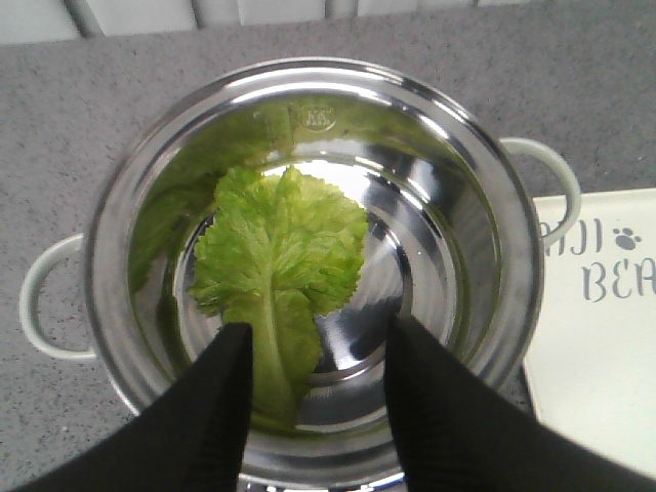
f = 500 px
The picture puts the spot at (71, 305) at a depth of 39.3 cm.
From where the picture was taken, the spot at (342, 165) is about 37.7 cm away.
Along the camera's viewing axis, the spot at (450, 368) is 9.2 cm out.
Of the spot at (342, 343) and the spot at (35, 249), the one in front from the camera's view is the spot at (342, 343).
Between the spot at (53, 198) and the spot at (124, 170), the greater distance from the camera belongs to the spot at (53, 198).
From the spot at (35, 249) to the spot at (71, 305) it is 6.2 cm.
